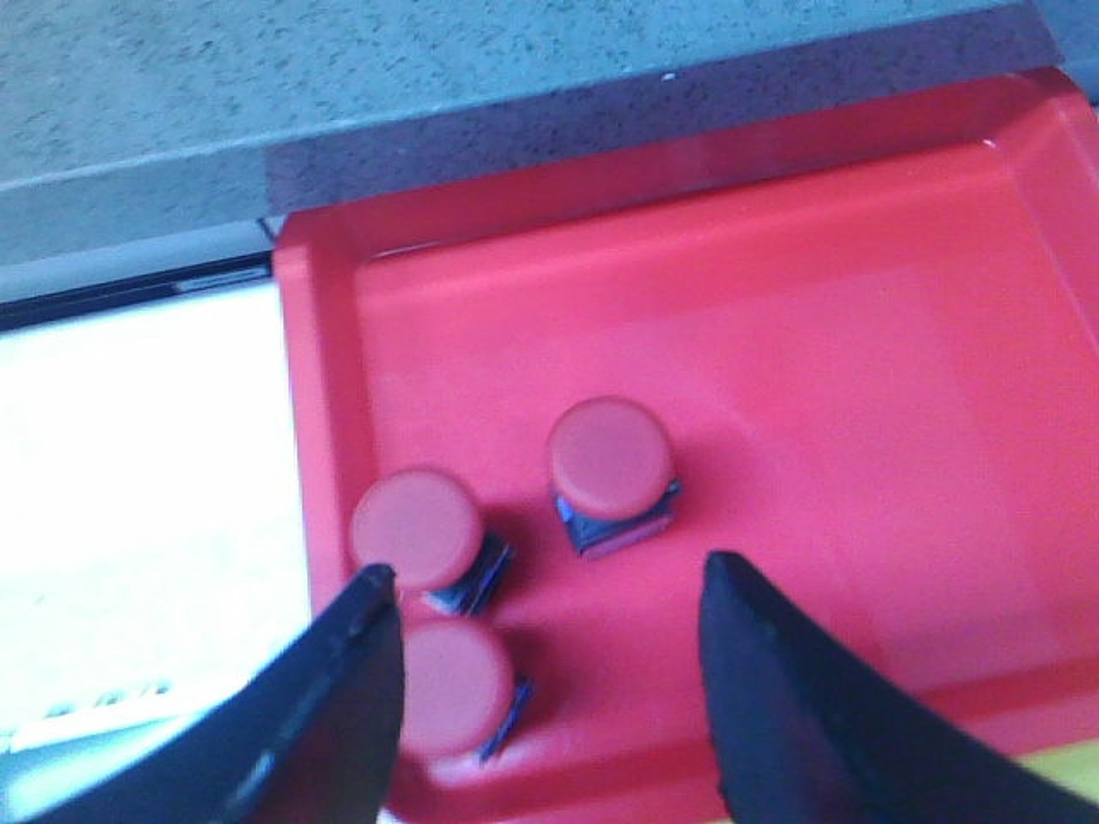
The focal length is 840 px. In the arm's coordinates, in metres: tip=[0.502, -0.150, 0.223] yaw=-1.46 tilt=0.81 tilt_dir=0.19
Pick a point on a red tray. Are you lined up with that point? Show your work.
Red tray: at (825, 309)
Spot straight below the gripper: (615, 731)
Error right in the picture ≈ 0.092 m
Error up in the picture ≈ 0.156 m
Picture right, in the arm's axes = (cos(yaw), sin(yaw)) = (cos(-1.46), sin(-1.46)) = (0.111, -0.994)
Picture up, in the arm's axes = (-sin(yaw), cos(yaw)) = (0.994, 0.111)
Move = error right × picture right + error up × picture up = 0.092 × (0.111, -0.994) + 0.156 × (0.994, 0.111) = (0.165, -0.074) m
New position = tip + move = (0.502, -0.150) + (0.165, -0.074) = (0.667, -0.224) m
Length of the move = √(0.165² + (-0.074)²) = 0.181 m
Lined up (within 0.02 m)? 0.181 ≥ 0.02, so no
